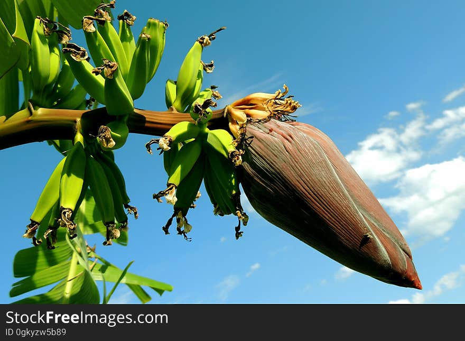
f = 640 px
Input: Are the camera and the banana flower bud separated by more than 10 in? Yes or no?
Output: yes
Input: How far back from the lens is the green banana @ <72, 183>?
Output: roughly 28.5 in
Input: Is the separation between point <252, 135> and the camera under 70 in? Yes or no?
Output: yes
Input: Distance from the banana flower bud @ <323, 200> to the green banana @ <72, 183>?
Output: roughly 11.1 in
